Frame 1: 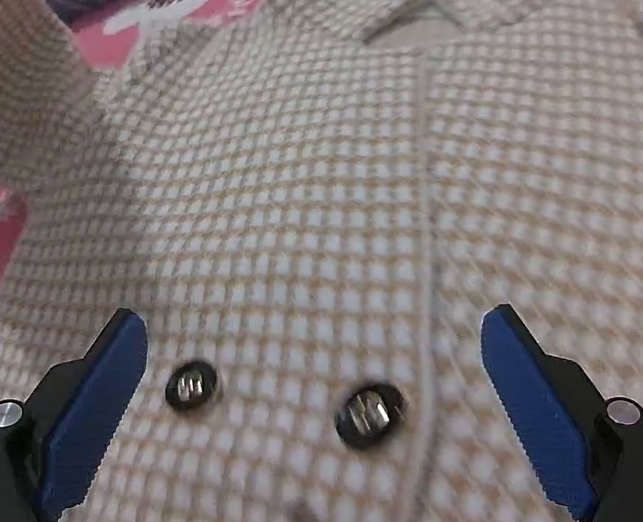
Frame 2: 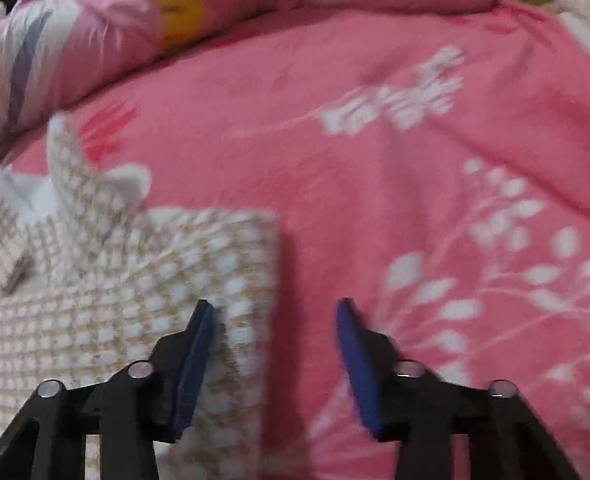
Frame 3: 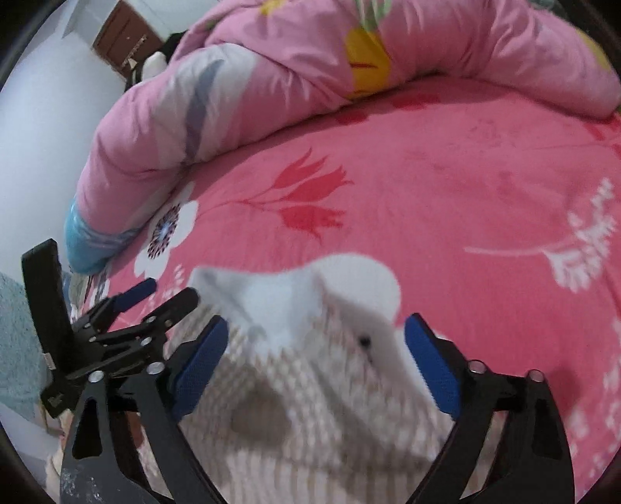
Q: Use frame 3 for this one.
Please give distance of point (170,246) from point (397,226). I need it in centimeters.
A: 34.4
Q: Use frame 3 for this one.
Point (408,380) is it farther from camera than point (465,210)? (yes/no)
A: no
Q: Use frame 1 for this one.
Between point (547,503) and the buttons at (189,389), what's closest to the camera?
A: point (547,503)
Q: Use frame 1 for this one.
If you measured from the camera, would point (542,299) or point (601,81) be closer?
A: point (542,299)
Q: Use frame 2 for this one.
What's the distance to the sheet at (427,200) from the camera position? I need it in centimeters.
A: 15.0
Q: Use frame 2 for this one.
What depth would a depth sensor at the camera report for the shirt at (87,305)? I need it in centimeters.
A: 12.8
